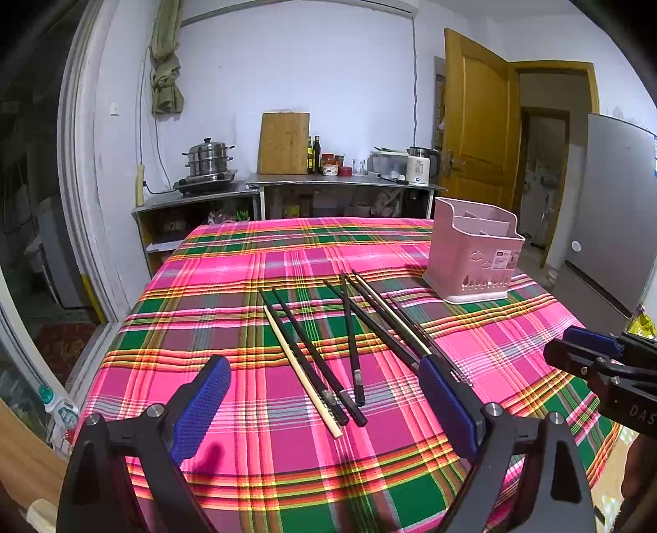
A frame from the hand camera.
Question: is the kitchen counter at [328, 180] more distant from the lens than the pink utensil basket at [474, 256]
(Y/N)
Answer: Y.

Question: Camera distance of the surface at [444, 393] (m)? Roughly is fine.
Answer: The estimated depth of the surface at [444, 393] from the camera is 0.08 m.

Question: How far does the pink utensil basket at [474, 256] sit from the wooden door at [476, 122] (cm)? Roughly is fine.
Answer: The actual distance between the wooden door at [476, 122] and the pink utensil basket at [474, 256] is close to 168 cm.

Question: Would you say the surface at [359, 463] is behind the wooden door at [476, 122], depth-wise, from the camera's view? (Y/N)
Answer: N.

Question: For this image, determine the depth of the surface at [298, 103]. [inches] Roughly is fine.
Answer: Looking through the camera, the surface at [298, 103] is about 54 in away.

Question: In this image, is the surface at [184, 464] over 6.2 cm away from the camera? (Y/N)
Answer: Y.

